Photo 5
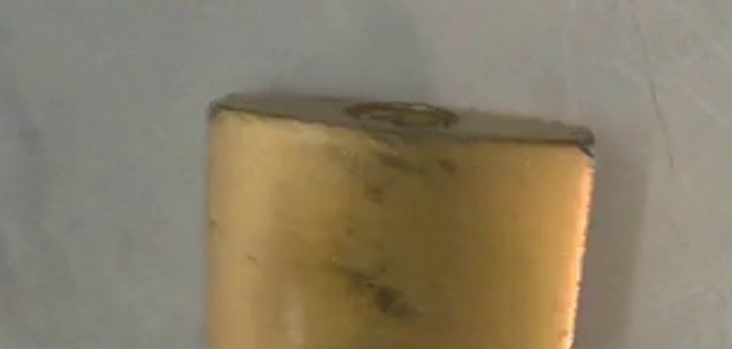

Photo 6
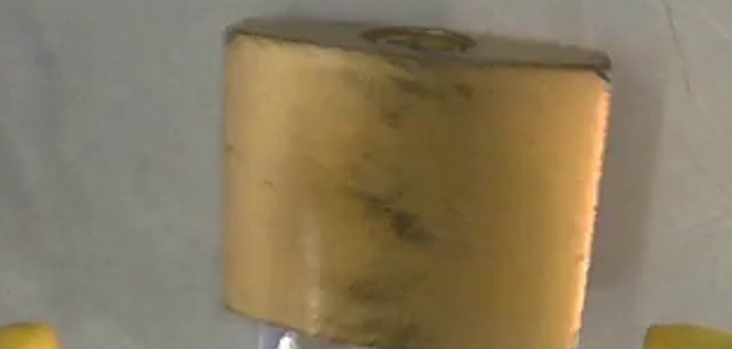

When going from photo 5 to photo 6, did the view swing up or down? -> down
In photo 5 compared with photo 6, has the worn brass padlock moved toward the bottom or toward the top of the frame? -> toward the bottom
